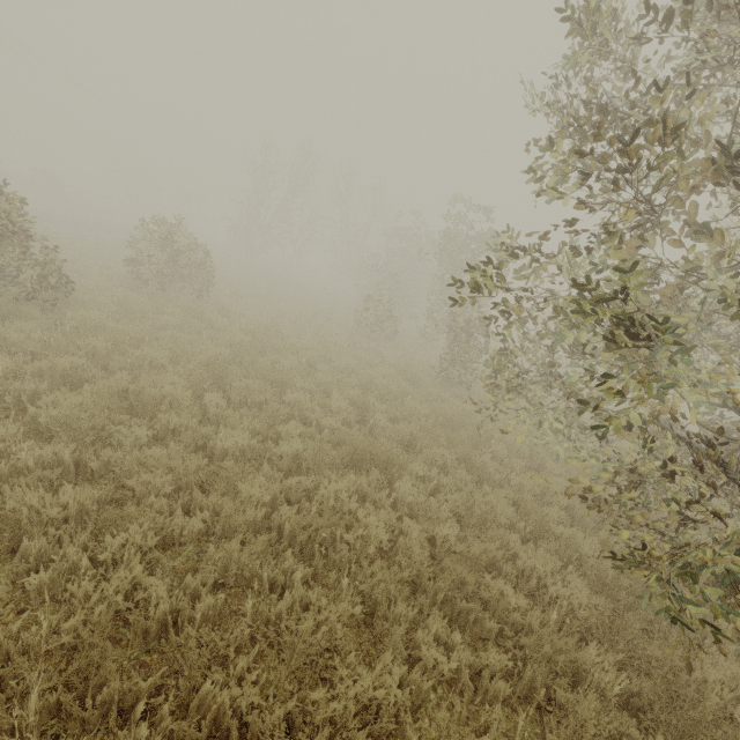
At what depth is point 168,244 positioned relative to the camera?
13.1 meters

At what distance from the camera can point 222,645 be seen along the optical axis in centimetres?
307

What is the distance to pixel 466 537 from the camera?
5641 millimetres

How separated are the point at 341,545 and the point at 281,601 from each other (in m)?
1.10

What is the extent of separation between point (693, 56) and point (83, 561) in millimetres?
7367

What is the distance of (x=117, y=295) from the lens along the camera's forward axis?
36.9 feet

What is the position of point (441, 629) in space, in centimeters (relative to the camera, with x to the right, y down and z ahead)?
(74, 271, 386)

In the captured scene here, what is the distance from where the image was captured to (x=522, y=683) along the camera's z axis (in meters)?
3.63

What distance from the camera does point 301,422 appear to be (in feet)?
25.1

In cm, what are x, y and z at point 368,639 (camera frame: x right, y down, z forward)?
(-2, 274, 375)

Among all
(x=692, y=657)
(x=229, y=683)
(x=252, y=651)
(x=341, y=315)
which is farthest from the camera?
(x=341, y=315)

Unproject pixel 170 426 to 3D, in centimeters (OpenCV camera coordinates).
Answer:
(-311, 88, 578)

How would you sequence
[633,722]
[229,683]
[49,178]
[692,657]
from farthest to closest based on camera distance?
[49,178], [692,657], [633,722], [229,683]

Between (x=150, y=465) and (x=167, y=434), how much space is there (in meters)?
1.45

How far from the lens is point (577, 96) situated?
4457 millimetres

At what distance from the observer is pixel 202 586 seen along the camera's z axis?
143 inches

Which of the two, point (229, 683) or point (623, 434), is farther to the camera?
point (623, 434)

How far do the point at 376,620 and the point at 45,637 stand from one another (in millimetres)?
2782

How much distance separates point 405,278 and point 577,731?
25.1 meters

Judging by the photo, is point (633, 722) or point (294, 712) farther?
point (633, 722)

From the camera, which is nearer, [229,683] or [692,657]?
[229,683]

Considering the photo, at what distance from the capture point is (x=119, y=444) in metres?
5.36

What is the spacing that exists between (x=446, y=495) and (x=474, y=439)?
2.56 metres
